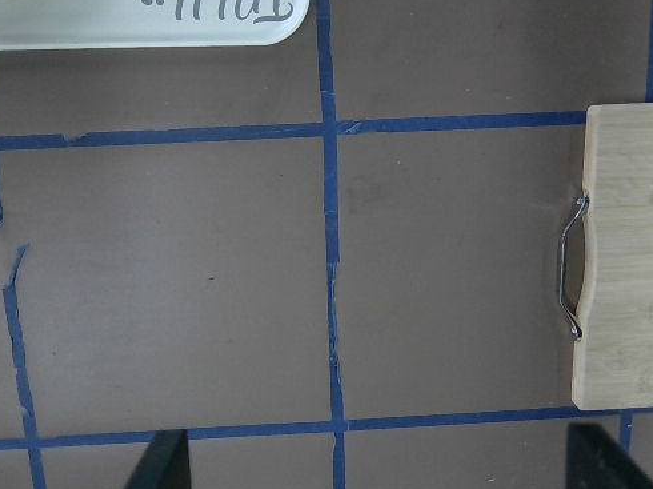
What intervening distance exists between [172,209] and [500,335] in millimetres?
268

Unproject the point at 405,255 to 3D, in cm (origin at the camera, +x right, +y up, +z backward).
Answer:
(6.0, -0.8, -46.8)

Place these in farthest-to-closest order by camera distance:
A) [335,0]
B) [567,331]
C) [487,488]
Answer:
[487,488]
[567,331]
[335,0]

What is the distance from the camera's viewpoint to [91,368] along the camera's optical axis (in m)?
0.481

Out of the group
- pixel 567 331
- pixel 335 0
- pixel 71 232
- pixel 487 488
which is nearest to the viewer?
pixel 335 0

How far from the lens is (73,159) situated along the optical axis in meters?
0.441

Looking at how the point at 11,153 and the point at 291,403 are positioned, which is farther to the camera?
the point at 291,403

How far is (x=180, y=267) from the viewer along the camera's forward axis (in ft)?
1.522

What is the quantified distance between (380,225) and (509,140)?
113 mm

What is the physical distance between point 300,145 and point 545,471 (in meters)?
0.334

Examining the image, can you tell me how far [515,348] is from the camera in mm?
490

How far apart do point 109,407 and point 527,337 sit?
12.99 inches

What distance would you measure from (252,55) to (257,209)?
0.361 ft

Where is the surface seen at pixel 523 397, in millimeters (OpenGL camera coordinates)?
(157, -122, -501)

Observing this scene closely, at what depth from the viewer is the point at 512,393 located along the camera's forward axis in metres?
0.499

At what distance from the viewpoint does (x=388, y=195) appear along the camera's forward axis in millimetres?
455

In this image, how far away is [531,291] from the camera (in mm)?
478

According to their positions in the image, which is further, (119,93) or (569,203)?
(569,203)

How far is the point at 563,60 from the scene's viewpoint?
435 millimetres

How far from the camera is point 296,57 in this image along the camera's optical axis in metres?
0.428

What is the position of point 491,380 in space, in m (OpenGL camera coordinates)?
(0.130, -0.108, -0.496)

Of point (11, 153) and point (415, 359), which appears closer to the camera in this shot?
point (11, 153)

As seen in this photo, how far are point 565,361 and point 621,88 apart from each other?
21.3 cm
